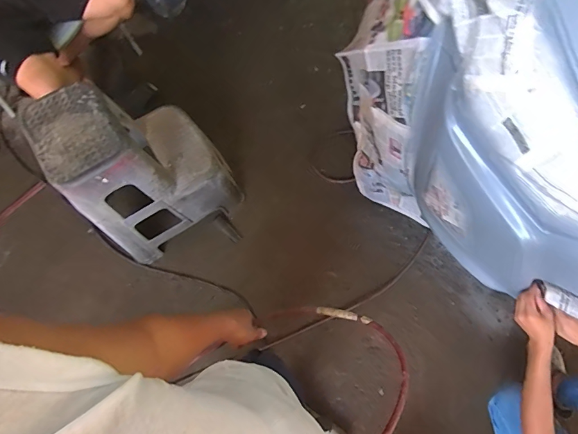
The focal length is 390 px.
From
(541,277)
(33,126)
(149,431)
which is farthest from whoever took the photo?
(33,126)

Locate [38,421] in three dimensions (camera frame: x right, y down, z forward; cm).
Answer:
(-12.4, 10.2, 20.4)

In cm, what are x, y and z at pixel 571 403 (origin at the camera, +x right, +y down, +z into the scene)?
(95.9, 63.2, 125.4)

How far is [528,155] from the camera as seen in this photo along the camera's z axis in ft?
2.253

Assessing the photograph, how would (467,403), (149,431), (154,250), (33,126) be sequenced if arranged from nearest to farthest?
(149,431) < (33,126) < (467,403) < (154,250)

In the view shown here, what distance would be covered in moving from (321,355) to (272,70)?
1338 millimetres

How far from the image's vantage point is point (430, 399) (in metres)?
1.401

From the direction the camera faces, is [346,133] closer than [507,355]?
No

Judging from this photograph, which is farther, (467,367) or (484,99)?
(467,367)

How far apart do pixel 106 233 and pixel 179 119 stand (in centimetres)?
50.1

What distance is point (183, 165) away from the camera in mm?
1428

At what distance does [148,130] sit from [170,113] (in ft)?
0.374

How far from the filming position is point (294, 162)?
177.5 cm

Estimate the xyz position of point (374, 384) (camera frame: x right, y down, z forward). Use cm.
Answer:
(30.5, 59.0, 135.8)

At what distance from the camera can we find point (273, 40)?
1980mm

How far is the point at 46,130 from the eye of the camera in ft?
3.823

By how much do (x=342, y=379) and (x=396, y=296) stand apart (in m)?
0.379

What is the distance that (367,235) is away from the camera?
1645 millimetres

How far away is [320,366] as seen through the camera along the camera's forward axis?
1423 mm

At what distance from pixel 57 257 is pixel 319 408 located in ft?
4.094

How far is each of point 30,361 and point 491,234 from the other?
0.922m

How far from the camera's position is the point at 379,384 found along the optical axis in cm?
134.9

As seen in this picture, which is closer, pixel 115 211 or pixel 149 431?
pixel 149 431
